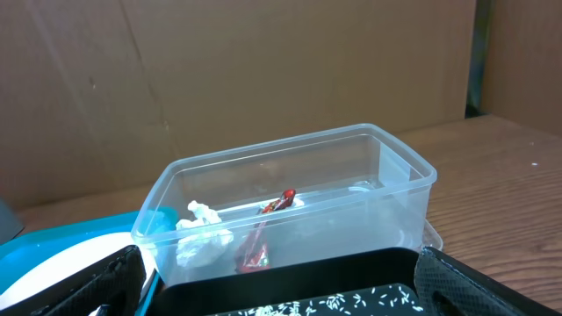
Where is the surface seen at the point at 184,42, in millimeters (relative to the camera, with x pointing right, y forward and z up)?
(-172, 522, 210)

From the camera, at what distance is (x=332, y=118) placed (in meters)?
0.619

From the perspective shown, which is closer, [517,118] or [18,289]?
[18,289]

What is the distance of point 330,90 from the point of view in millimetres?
594

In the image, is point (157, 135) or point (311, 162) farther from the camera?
point (157, 135)

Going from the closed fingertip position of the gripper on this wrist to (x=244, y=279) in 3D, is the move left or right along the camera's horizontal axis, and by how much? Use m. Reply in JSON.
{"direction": "left", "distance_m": 0.034}

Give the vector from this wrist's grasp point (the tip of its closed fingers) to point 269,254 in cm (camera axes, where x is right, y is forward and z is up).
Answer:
(-0.9, 19.4, -6.4)

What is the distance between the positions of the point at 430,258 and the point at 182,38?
0.545 metres

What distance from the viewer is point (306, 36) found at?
0.544 meters

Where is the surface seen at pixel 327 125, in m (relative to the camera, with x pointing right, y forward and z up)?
(0.108, 0.623, 0.069)

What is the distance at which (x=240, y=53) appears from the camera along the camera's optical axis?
54.2cm

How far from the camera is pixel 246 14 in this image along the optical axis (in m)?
0.516

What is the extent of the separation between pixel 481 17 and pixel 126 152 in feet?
2.578

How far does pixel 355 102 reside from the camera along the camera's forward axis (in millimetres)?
611

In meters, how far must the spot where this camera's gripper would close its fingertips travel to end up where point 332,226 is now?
0.197

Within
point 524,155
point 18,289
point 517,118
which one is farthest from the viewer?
point 517,118

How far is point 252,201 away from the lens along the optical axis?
1.504ft

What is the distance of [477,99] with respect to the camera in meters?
0.653

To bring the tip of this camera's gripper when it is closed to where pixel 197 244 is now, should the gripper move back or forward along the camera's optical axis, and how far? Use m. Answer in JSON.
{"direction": "forward", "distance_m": 0.181}

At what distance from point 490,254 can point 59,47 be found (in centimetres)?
71.3

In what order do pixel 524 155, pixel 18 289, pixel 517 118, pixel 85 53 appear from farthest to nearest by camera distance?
1. pixel 517 118
2. pixel 85 53
3. pixel 524 155
4. pixel 18 289

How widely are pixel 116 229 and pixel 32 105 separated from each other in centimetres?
29.9

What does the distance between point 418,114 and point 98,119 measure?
67.7 cm

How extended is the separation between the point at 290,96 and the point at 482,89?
449mm

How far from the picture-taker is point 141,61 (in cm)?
52.5

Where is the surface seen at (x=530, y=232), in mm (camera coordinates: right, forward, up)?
(290, 324, -87)

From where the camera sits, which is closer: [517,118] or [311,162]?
[311,162]
